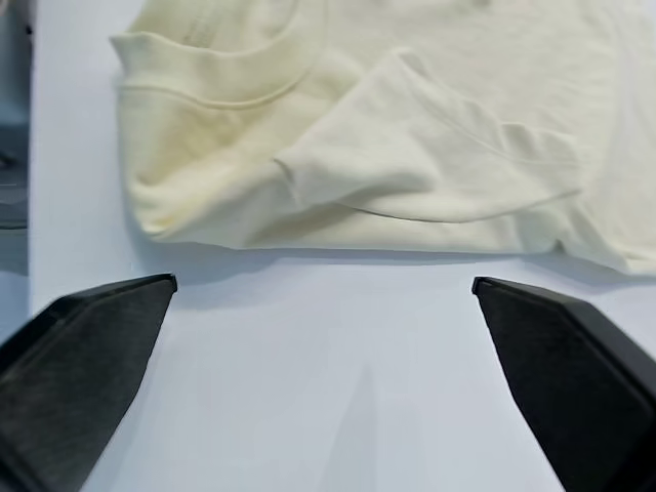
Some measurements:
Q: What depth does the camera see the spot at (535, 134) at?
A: 17.8 cm
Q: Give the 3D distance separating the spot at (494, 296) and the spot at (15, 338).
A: 10.7 cm
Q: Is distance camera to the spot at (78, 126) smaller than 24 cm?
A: yes
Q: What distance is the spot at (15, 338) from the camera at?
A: 5.4 cm
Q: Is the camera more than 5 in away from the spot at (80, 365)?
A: no
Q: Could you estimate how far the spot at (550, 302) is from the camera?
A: 6.5 cm
